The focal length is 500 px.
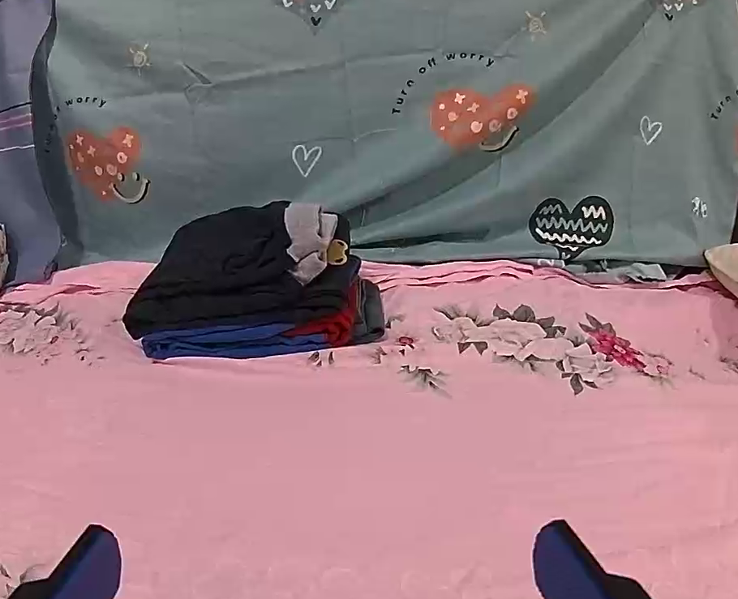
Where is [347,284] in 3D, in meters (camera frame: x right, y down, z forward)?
(-0.022, -0.015, 0.518)

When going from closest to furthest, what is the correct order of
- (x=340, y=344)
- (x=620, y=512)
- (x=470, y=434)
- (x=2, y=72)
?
(x=620, y=512)
(x=470, y=434)
(x=340, y=344)
(x=2, y=72)

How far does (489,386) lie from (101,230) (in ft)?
2.290

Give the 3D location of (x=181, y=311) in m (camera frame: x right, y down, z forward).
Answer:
(-0.192, 0.009, 0.487)

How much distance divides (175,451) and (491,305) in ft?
1.369

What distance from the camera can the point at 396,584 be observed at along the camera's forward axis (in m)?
0.244

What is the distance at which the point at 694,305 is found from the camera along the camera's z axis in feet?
2.184

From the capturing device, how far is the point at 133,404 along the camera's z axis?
16.87 inches

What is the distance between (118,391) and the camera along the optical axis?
0.449m

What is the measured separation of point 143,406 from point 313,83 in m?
0.516

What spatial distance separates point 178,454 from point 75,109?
2.120 ft

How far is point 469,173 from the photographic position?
0.732 m

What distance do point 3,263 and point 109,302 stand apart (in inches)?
10.43

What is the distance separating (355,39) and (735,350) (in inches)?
27.53

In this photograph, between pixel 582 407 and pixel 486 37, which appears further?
pixel 486 37

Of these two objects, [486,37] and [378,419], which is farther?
[486,37]

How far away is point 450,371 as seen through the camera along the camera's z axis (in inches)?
18.84

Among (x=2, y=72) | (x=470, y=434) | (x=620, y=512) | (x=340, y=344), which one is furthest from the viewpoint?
(x=2, y=72)

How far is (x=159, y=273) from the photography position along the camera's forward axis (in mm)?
523

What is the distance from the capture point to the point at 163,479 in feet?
1.084

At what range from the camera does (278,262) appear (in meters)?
0.489

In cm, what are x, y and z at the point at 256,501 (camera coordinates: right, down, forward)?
(-7.6, 13.5, 31.1)
